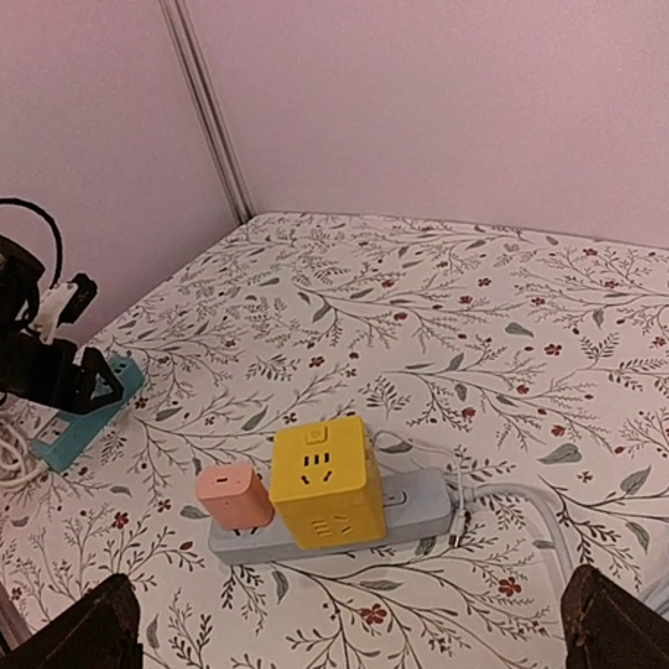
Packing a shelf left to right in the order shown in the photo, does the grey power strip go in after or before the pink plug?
After.

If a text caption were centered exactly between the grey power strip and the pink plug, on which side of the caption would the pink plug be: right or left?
Left.

